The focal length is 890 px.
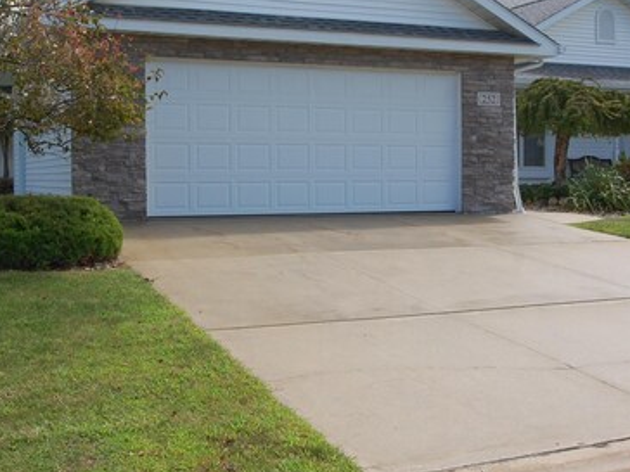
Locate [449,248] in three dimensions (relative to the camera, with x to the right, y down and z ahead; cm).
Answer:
(182, 16, 1210)

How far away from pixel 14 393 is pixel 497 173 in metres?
12.0

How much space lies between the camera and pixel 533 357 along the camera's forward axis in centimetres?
699

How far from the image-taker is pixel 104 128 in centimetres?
987

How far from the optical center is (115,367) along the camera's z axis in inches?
242

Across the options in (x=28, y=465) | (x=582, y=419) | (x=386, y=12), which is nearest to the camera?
(x=28, y=465)

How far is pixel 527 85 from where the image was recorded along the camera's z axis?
2131 centimetres

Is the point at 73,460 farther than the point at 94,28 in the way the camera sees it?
No

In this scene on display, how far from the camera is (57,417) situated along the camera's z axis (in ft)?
17.0

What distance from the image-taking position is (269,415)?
5.37 metres

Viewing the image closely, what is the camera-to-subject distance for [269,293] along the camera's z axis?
8968 mm

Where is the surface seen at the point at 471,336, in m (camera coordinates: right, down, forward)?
(1.32, 0.85, 7.54)

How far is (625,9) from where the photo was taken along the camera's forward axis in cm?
2344

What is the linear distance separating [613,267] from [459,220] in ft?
13.9

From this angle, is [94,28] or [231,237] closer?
[94,28]

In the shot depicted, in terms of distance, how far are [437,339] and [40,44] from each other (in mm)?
5204

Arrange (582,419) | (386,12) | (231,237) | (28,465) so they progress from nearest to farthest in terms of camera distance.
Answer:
(28,465) < (582,419) < (231,237) < (386,12)

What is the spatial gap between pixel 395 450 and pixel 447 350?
217 centimetres

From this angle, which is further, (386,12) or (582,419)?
(386,12)

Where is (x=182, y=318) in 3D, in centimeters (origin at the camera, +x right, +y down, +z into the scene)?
(-113, 71, 764)

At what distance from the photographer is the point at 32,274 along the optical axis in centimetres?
915

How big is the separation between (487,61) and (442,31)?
110 centimetres

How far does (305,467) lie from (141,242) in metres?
7.46
